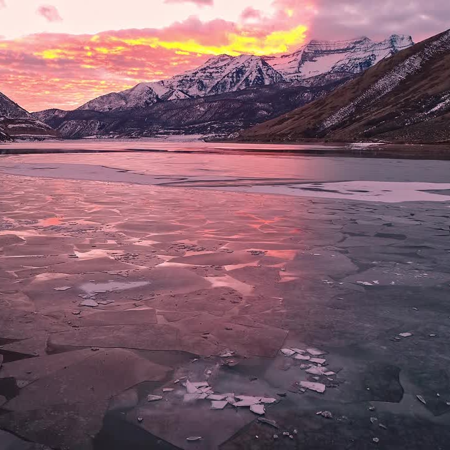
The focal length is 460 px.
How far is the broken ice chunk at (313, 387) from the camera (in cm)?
445.3
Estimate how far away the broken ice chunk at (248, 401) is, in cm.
415.2
